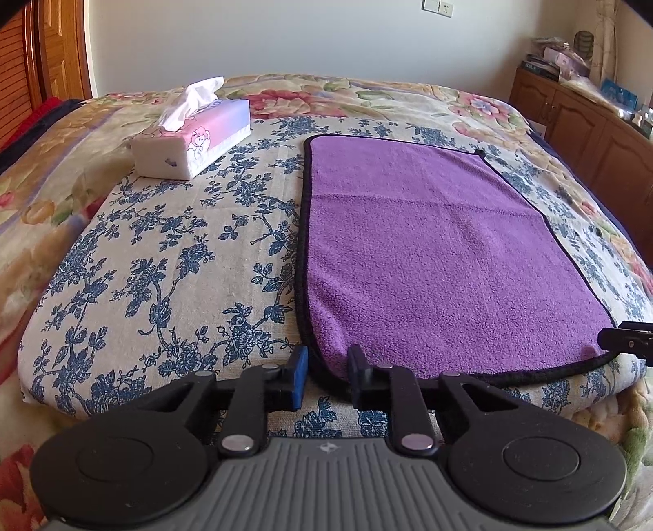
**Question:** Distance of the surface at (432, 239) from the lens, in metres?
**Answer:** 0.248 metres.

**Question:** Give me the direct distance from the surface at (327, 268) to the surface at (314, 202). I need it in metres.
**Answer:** 0.088 metres.

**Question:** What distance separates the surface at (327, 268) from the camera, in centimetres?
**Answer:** 21.3 centimetres.

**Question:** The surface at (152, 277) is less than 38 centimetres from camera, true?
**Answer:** Yes.

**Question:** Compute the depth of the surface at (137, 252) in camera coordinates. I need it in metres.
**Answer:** 0.216 metres.

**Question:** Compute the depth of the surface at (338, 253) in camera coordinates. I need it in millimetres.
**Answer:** 225 millimetres.

